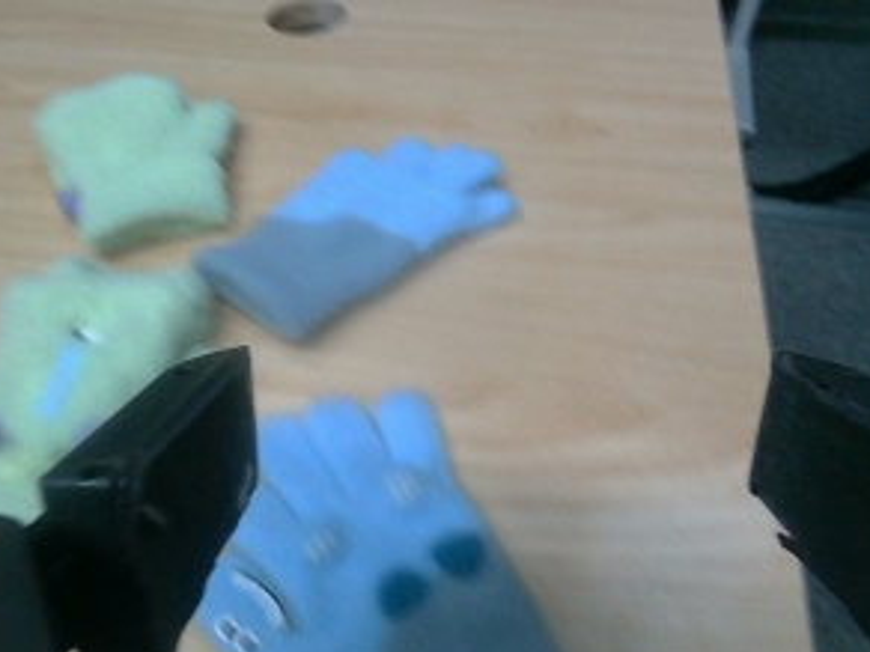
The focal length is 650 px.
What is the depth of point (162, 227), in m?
0.267
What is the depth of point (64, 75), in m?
0.366
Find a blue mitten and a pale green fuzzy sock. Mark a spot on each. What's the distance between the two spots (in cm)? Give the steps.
Blue mitten: pixel (382, 209), depth ~ 26.2 cm
Pale green fuzzy sock: pixel (135, 141), depth ~ 28.7 cm
Offset across the image ~ 11.8 cm
Depth offset = 28.7 - 26.2 = 2.5 cm
Straight-line distance = sqrt(offset across the image**2 + depth offset**2) = sqrt(11.8**2 + 2.5**2) = 12.1 cm
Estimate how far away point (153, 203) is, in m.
0.261
